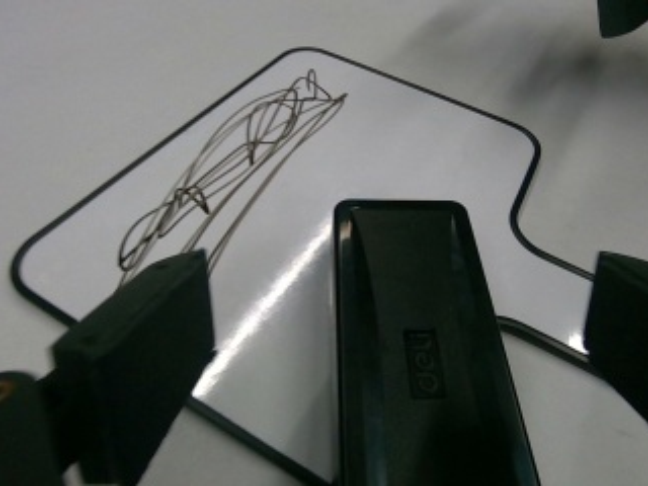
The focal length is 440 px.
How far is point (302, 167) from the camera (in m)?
0.208
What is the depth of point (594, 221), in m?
0.206
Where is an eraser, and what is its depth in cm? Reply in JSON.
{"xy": [428, 343], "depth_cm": 12.6}
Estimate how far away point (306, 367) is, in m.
0.148
